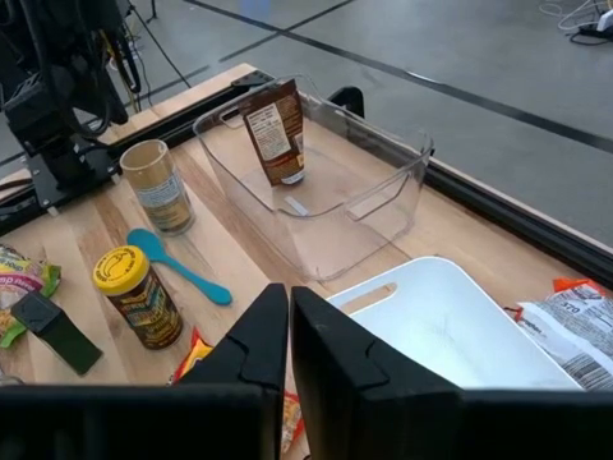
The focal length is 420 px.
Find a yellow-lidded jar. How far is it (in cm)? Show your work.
Pixel: (127, 280)
Endpoints: (120, 313), (160, 281)
Apparent size = sqrt((160 - 120)**2 + (313 - 281)**2) = 51 px
Real size ~ 4.5 cm
Distance = focal length * real size / apparent size = 420 * 4.5 / 51 = 37.1 cm
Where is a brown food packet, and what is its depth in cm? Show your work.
Pixel: (271, 107)
Endpoints: (265, 90), (296, 183)
Apparent size = sqrt((296 - 265)**2 + (183 - 90)**2) = 98 px
Real size ~ 13.1 cm
Distance = focal length * real size / apparent size = 420 * 13.1 / 98 = 56.1 cm
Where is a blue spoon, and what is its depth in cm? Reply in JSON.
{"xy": [220, 299], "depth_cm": 44.9}
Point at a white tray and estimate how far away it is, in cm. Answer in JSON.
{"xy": [438, 320], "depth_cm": 36.3}
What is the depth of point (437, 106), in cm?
227.5
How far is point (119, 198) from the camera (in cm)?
63.1
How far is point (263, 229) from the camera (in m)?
0.50
